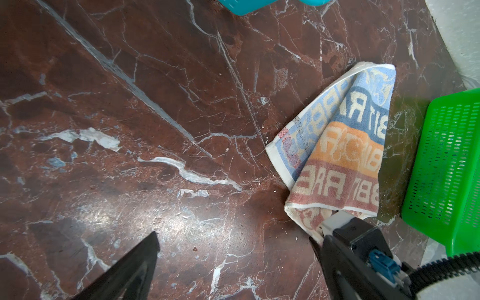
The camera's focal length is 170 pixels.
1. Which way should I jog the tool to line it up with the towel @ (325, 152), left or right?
right
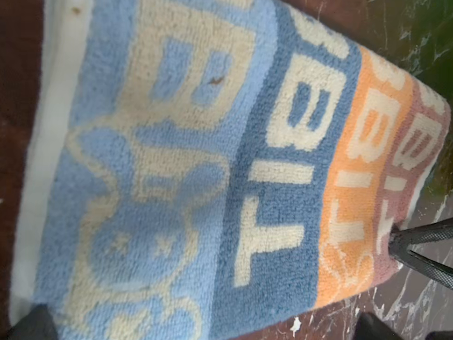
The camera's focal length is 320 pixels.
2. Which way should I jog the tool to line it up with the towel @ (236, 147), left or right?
right
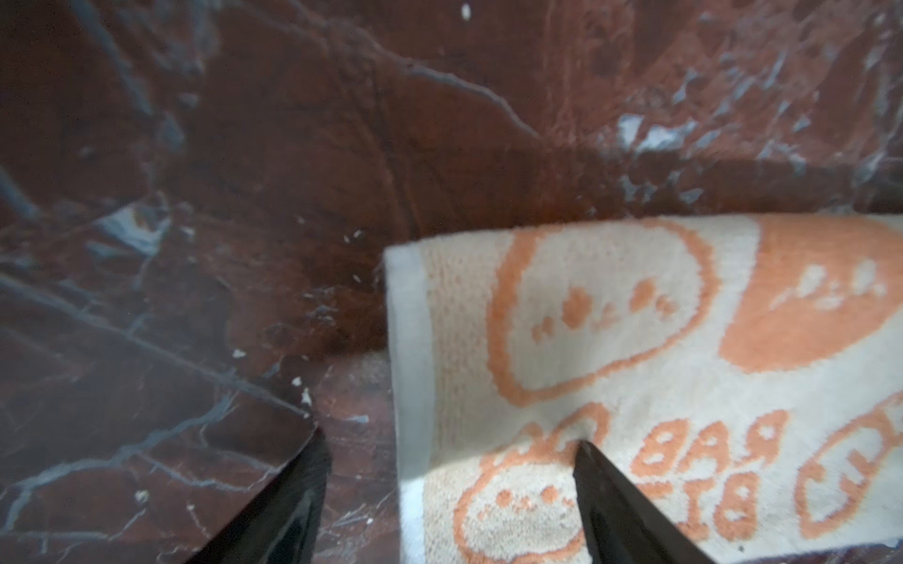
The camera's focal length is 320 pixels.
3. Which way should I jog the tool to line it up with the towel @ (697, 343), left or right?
right
